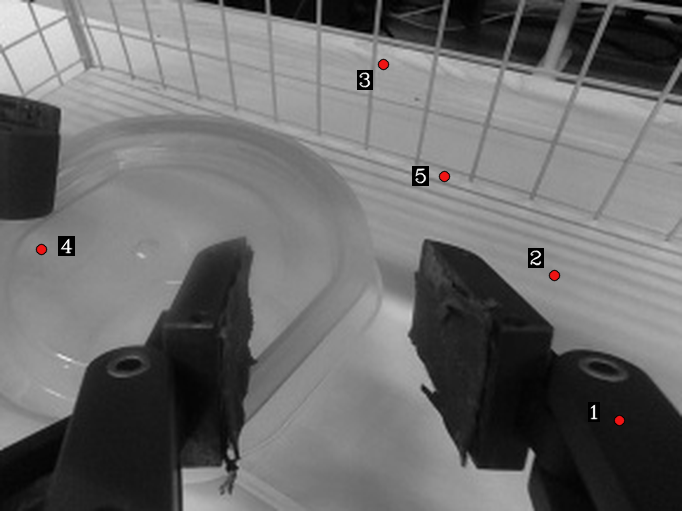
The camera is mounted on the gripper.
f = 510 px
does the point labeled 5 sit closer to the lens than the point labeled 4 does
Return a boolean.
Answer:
False
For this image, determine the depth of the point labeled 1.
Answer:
Approximately 6.1cm.
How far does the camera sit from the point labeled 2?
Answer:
Approximately 19.3cm.
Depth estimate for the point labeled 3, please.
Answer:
Approximately 35.2cm.
